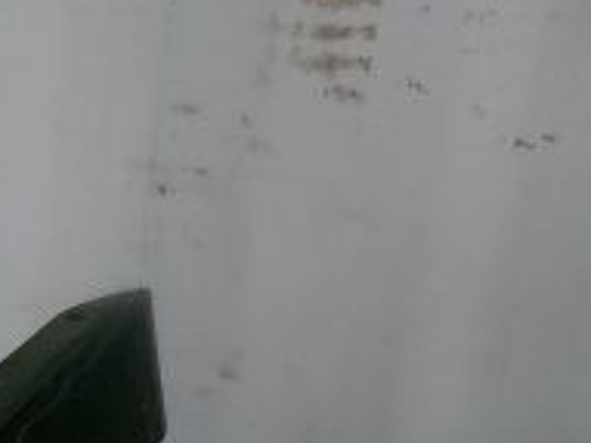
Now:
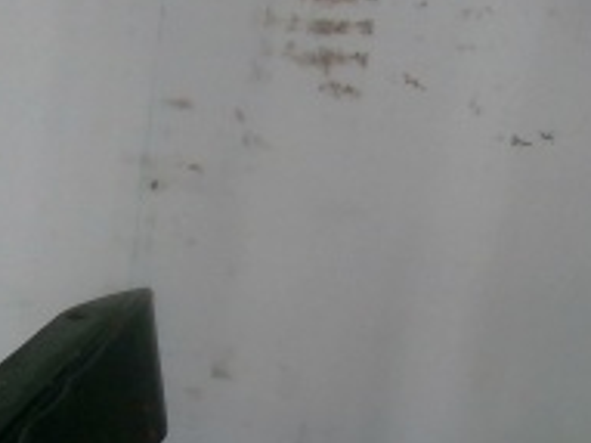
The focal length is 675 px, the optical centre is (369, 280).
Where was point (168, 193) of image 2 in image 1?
[176, 197]
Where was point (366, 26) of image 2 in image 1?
[370, 31]
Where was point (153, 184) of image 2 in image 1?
[160, 188]
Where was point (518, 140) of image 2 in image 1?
[520, 143]
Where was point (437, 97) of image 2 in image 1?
[441, 100]
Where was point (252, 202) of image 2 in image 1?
[258, 206]
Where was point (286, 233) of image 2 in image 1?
[292, 236]
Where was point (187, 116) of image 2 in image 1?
[193, 121]
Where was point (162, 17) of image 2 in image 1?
[168, 23]
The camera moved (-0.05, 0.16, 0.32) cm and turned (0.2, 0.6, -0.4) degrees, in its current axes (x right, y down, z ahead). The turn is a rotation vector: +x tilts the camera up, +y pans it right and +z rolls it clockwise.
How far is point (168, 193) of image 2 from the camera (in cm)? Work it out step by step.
In image 1: (176, 197)
Lens distortion: small
Without the rotation = (176, 197) rotated by (-0.2, -0.6, 0.4) degrees = (169, 198)
Parallax in y = 198 − 193 = 5 px, too small to triangulate
Depth ≈ 25.5 cm
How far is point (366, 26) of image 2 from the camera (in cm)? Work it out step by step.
In image 1: (370, 31)
Lens distortion: small
Without the rotation = (370, 31) rotated by (-0.2, -0.6, 0.4) degrees = (365, 34)
Parallax in y = 34 − 26 = 8 px, too small to triangulate
Depth ≈ 24.2 cm
